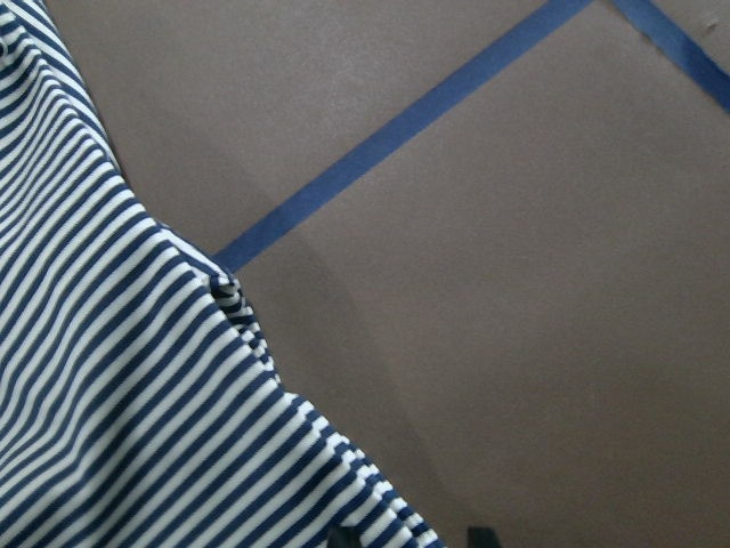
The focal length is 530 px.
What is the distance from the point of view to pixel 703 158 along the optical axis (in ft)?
0.555

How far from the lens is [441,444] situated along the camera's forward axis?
0.164 meters

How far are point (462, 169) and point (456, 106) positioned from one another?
24 mm

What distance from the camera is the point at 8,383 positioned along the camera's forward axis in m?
0.168

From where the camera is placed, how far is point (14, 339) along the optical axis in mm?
168

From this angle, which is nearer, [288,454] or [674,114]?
[288,454]

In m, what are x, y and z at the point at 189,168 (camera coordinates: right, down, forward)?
(-0.067, -0.039, 0.199)

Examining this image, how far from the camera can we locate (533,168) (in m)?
0.178

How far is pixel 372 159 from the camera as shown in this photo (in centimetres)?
18.8

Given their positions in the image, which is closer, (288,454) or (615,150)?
(288,454)

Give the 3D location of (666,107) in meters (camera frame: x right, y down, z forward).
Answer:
(0.099, -0.054, 0.174)

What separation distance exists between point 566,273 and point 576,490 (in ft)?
0.215

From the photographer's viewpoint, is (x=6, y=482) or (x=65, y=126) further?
(x=65, y=126)

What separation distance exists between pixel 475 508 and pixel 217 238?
125 mm

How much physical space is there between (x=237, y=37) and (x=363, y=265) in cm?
10.7

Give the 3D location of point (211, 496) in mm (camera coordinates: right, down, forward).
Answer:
(-43, 62, 146)

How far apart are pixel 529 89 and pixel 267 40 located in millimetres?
101

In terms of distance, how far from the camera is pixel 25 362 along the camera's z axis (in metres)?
0.166

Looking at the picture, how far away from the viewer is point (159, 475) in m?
0.149

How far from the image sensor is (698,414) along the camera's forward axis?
6.07 inches
